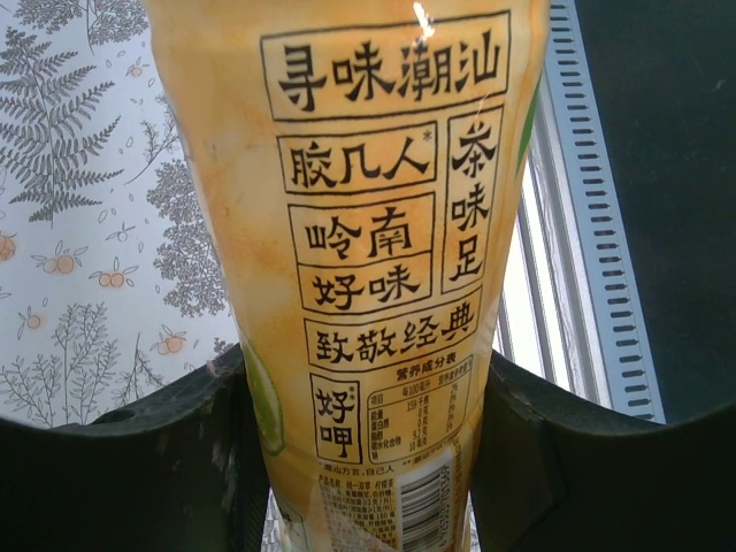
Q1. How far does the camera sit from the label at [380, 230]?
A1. Depth: 61 millimeters.

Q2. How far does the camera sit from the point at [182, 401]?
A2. Depth: 80 millimeters.

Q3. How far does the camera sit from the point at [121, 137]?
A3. Depth: 332 millimeters.

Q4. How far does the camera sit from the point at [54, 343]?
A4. Depth: 299 millimeters.

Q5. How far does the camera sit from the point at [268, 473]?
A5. Depth: 103 millimeters.

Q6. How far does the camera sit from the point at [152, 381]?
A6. Depth: 301 millimeters.

